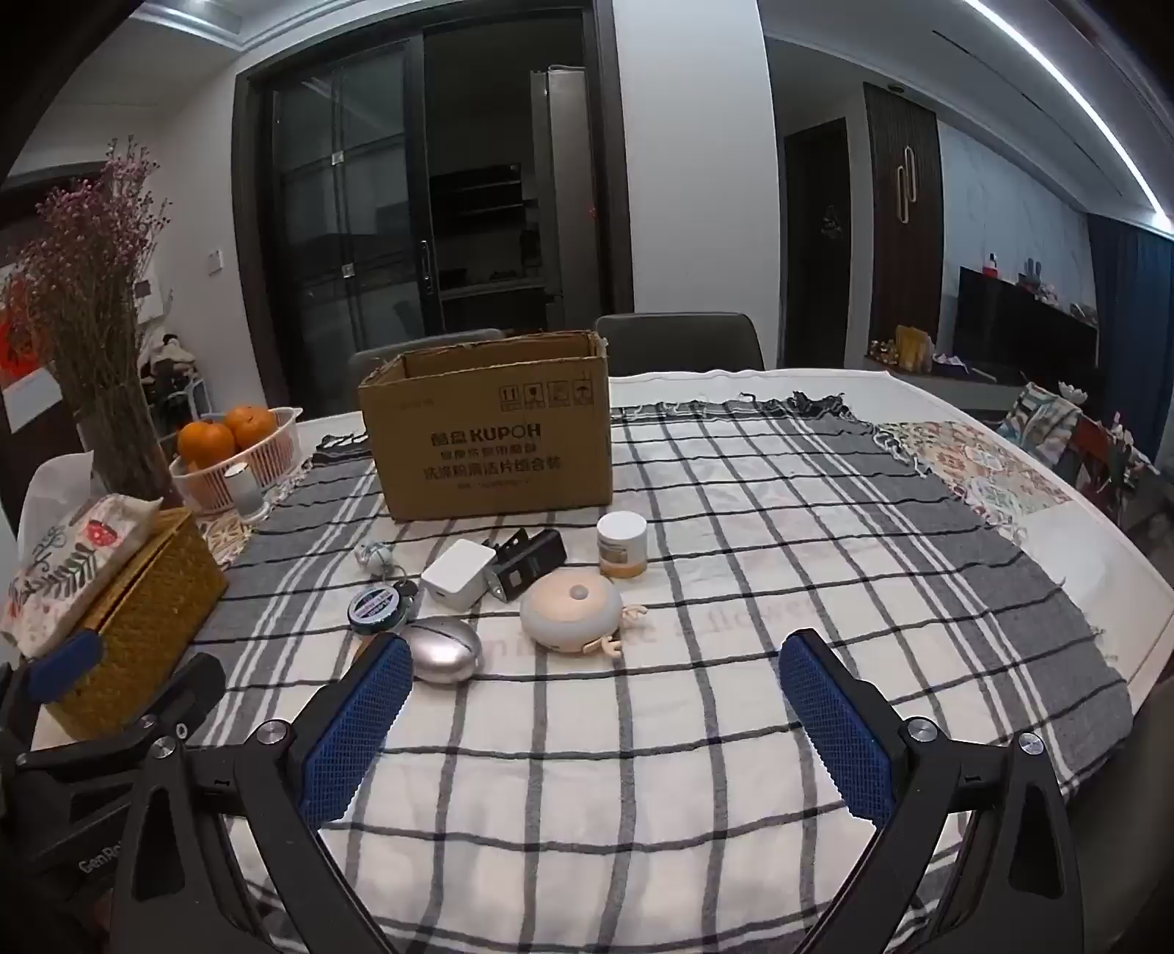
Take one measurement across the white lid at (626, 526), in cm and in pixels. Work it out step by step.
Physical span ~ 3.9 cm
Edge pixels: (596, 526), (646, 526)
Span in the image = 646 - 596 = 50 px
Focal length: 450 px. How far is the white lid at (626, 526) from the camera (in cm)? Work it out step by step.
Distance = focal length * physical span / span in the image = 450 * 3.9 / 50 = 35.1 cm
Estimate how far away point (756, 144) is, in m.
1.22
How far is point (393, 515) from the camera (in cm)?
44.3
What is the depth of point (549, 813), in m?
0.20
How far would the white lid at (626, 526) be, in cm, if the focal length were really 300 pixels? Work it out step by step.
Distance = focal length * physical span / span in the image = 300 * 3.9 / 50 = 23.4 cm
